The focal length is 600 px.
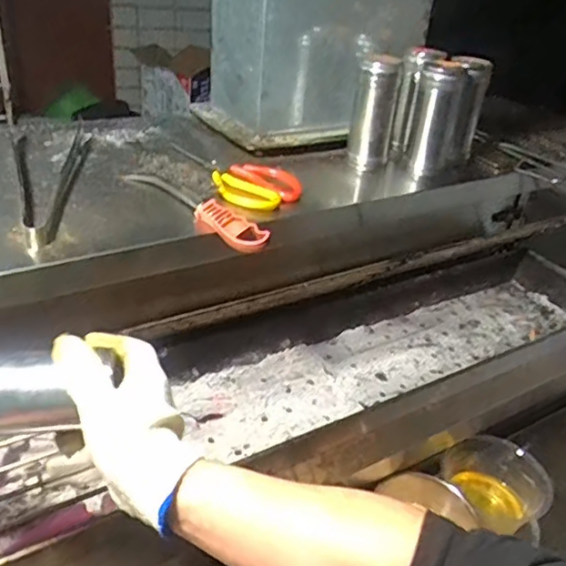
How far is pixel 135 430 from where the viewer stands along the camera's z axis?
426mm

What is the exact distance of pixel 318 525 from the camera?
0.414 meters

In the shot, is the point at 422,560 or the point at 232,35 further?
the point at 232,35

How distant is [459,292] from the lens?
1.130m

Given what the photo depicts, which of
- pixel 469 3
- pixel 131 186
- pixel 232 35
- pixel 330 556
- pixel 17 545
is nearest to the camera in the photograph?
pixel 330 556

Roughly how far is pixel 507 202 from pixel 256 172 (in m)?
0.566

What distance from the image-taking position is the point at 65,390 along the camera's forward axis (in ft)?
1.389

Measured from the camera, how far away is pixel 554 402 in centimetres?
104.9

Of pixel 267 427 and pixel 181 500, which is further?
pixel 267 427

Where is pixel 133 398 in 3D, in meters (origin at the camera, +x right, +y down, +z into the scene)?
(-0.109, 0.084, 0.437)

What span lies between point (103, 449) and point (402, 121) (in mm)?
667

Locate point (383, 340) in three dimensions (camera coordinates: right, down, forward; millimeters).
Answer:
(167, 96, 995)

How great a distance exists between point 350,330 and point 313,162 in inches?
11.13

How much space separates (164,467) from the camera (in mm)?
428

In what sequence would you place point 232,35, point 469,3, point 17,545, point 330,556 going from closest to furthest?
point 330,556, point 17,545, point 232,35, point 469,3

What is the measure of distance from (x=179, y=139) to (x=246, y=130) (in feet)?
0.348

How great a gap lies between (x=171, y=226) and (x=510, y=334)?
0.673 meters

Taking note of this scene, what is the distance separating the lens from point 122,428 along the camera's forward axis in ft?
1.391

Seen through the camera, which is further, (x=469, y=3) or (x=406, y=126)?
(x=469, y=3)

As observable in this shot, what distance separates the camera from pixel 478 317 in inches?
43.30

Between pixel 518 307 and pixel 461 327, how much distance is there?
0.557ft

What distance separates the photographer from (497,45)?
3.422 ft

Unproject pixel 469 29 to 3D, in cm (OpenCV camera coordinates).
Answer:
(34.6, -47.2, 111.3)
